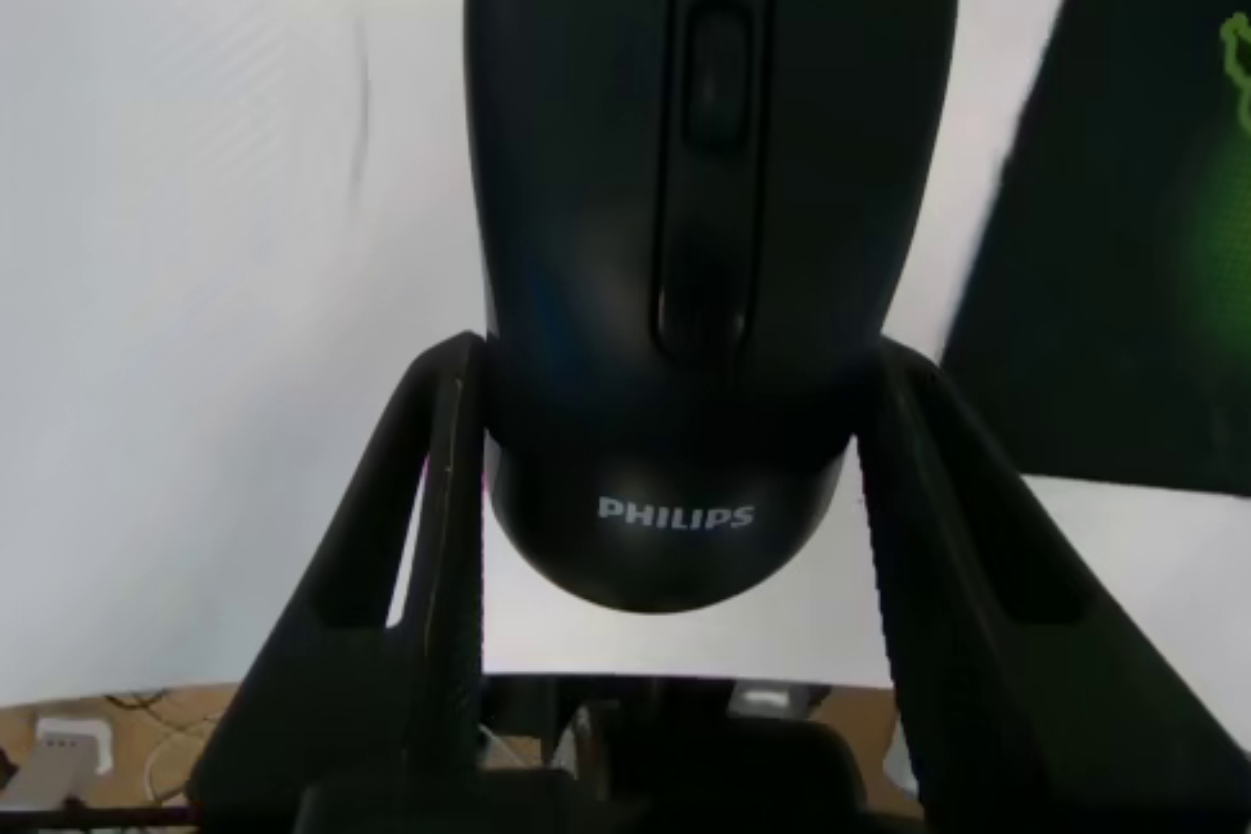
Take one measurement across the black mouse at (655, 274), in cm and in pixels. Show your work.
Real size ≈ 5.0 cm
Endpoints: (487, 274), (897, 274)
Apparent size = 897 - 487 = 410 px
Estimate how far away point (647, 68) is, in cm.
8.8
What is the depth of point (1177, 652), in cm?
37.7
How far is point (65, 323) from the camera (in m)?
0.270
